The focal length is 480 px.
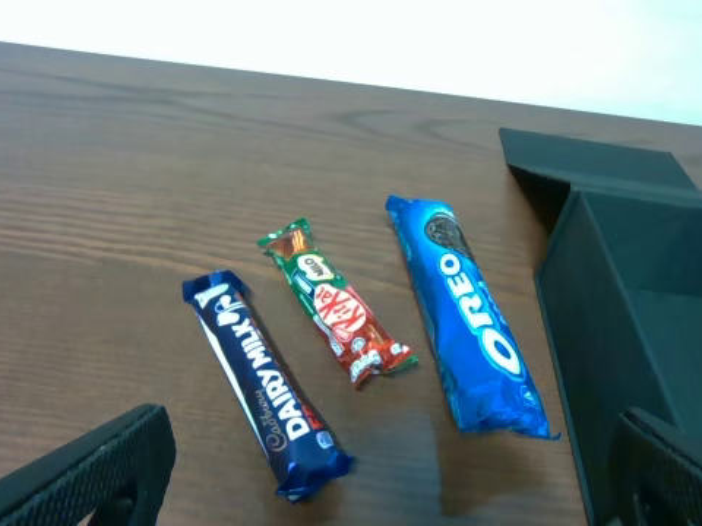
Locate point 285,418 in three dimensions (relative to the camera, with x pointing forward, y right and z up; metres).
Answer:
(0.225, -0.030, -0.073)

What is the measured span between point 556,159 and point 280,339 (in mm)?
355

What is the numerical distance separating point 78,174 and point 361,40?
0.341 meters

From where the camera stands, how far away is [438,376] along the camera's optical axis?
27.8 centimetres

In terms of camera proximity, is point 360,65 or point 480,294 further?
point 360,65

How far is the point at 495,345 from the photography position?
0.810ft

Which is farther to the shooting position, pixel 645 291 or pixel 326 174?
pixel 326 174

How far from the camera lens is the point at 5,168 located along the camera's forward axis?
40.0cm

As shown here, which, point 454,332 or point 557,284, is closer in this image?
point 454,332

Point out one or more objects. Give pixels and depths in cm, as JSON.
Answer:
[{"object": "bars", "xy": [299, 447], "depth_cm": 21.7}]

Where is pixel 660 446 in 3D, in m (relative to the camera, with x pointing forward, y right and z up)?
(0.074, 0.051, -0.030)

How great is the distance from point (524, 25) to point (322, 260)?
0.415 metres

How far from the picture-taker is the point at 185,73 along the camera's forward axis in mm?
563

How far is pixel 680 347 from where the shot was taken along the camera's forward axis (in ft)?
0.988

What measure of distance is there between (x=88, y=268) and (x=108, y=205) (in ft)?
0.229

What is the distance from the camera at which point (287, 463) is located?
21.4cm

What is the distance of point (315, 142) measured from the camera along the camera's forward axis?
0.469m

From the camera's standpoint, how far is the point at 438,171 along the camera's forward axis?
1.467 ft
